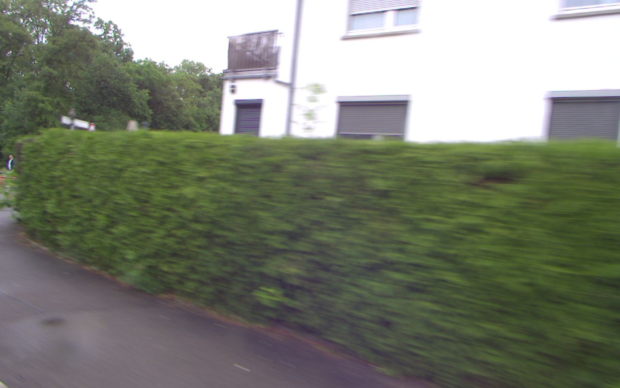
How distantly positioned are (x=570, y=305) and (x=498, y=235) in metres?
0.62

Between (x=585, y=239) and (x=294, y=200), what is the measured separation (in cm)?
234

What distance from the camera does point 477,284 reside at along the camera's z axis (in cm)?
295

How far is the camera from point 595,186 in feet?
8.66

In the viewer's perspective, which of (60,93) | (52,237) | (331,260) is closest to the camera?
(331,260)

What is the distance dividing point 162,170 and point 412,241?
3.11 meters

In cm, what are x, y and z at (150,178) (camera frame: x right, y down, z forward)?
(-192, -17, 489)

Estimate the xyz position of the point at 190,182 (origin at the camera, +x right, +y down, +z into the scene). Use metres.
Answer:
(-1.35, -0.13, 4.59)

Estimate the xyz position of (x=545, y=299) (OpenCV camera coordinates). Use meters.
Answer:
(1.59, 0.69, 2.71)

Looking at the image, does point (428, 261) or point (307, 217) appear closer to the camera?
point (428, 261)

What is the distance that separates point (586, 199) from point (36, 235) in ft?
27.5

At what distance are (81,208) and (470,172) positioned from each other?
17.3 feet

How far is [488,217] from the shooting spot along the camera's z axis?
2.94 meters

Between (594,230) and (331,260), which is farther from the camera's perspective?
(331,260)

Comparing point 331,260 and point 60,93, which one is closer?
point 331,260

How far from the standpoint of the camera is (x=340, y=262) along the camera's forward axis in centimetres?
354

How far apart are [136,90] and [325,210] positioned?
120ft

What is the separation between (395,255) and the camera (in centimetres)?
329

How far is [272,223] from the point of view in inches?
155

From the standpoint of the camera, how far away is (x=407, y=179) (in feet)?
10.9

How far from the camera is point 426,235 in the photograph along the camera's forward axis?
319cm

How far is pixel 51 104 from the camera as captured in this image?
2955 centimetres

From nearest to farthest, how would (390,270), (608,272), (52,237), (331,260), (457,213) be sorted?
(608,272)
(457,213)
(390,270)
(331,260)
(52,237)
